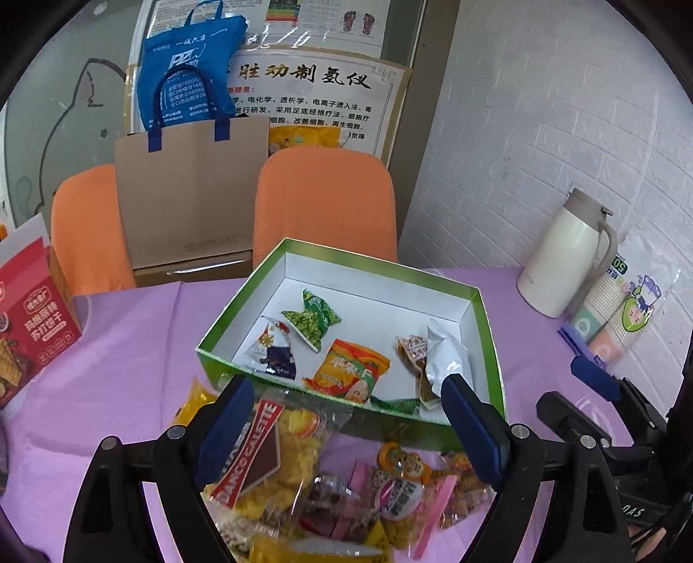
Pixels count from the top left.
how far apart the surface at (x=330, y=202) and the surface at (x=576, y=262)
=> 54.8cm
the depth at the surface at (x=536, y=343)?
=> 37.1cm
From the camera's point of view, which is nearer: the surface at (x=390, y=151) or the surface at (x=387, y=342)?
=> the surface at (x=387, y=342)
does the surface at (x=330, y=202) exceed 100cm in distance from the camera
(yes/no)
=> no
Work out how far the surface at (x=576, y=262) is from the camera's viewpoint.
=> 35.4cm
